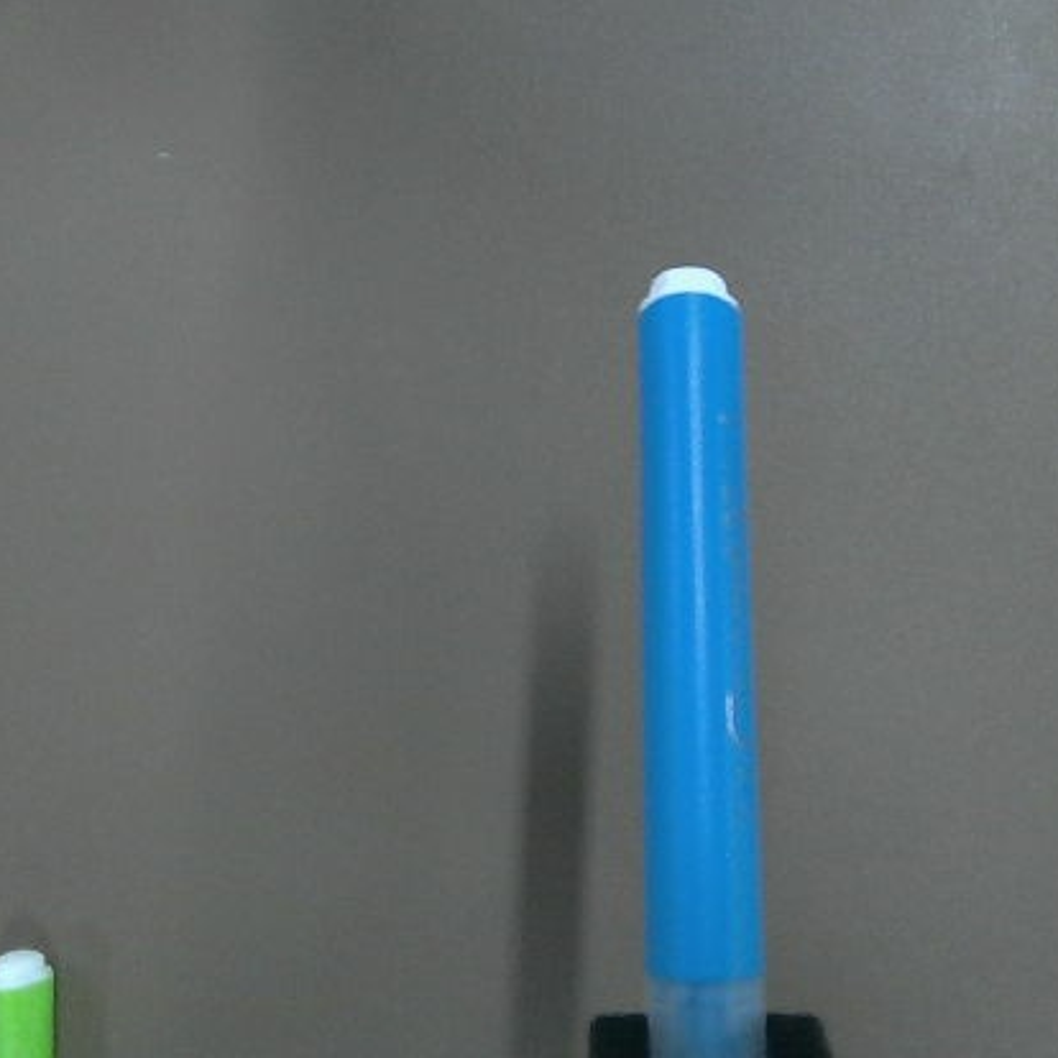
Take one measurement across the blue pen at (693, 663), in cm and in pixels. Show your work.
Physical size ~ 1.4 cm
Opposite edges: (644, 664), (748, 662)
Size in the image = sqrt((748 - 644)**2 + (664 - 662)**2) = 104 px
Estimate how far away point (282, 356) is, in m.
0.309
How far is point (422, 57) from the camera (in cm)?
31.2
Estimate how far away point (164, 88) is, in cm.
31.9
